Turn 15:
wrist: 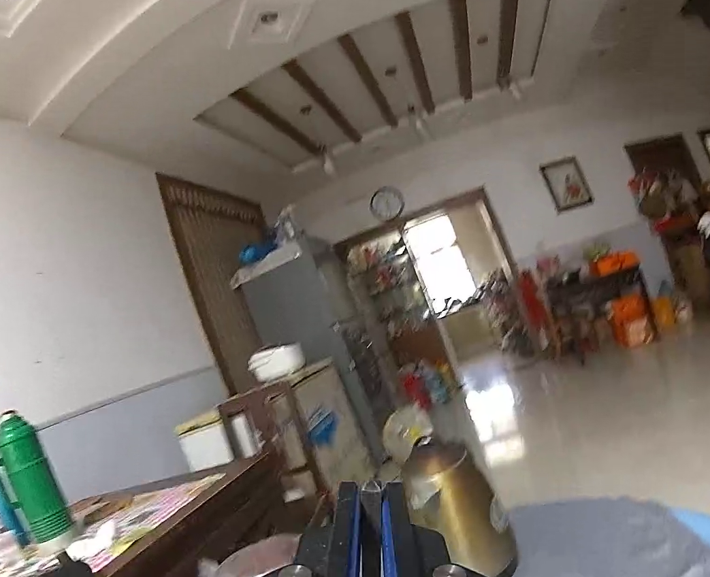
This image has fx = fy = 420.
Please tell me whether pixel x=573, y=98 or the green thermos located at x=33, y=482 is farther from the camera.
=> pixel x=573, y=98
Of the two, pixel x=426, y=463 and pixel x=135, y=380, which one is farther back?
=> pixel x=135, y=380
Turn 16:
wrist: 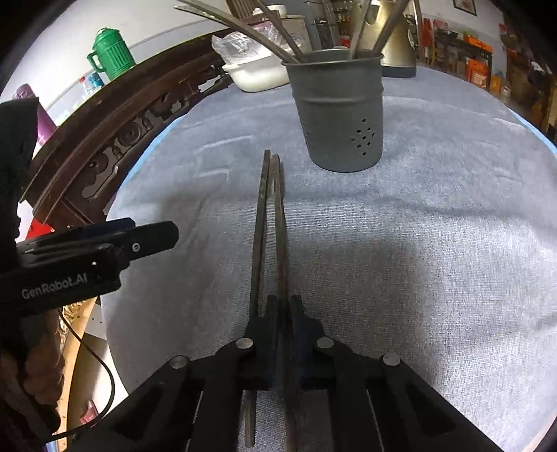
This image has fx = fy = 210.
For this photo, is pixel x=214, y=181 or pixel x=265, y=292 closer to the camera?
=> pixel x=265, y=292
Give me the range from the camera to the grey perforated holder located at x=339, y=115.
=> 0.4 feet
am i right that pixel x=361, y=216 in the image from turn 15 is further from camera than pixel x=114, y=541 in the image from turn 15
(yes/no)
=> yes
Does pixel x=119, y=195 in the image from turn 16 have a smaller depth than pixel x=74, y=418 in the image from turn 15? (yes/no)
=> yes
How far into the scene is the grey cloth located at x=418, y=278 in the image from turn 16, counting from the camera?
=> 0.4 feet
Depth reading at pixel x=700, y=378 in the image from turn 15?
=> 6.7 feet
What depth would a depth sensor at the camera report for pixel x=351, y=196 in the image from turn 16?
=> 0.5 feet
